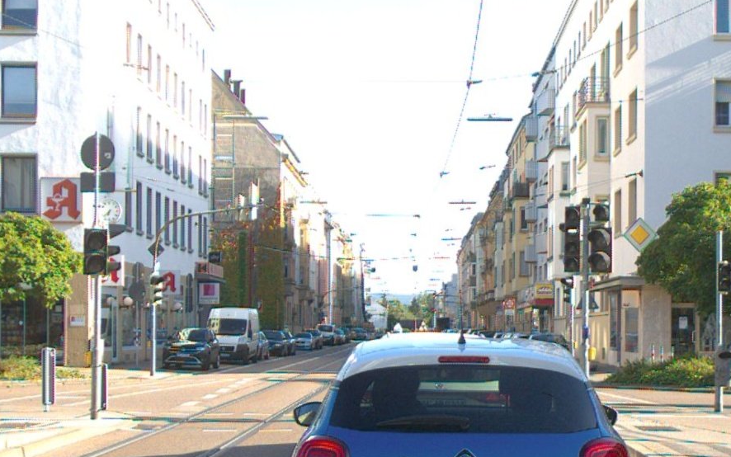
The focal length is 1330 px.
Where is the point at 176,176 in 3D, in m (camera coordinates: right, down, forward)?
(-9.11, -2.36, 65.67)

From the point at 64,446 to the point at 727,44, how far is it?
1428 inches

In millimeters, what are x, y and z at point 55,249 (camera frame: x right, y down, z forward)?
(-9251, 632, 40778)

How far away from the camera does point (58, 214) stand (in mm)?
48588

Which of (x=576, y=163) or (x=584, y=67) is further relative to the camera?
(x=576, y=163)

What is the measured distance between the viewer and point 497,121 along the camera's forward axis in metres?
48.7

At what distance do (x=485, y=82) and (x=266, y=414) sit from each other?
706cm

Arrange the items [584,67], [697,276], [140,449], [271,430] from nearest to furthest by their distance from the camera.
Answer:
[140,449]
[271,430]
[697,276]
[584,67]

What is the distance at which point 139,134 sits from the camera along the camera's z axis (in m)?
57.3

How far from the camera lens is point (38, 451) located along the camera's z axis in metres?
16.3

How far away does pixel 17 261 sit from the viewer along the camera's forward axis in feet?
125

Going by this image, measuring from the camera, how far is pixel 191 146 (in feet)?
230

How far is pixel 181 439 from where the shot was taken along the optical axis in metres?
19.0

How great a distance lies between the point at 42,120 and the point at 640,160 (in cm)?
2175

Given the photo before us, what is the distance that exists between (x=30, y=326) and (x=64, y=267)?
17483 millimetres

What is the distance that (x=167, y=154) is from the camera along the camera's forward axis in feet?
212

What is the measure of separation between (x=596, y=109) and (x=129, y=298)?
2085 cm

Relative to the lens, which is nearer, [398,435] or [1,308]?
[398,435]

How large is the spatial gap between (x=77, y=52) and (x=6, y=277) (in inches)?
462

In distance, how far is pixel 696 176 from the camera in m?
47.9

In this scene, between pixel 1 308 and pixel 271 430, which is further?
pixel 1 308

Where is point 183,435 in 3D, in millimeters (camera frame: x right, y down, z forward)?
(-2639, 2886, 19485)

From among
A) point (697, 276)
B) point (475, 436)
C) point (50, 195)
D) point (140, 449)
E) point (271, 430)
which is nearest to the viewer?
point (475, 436)
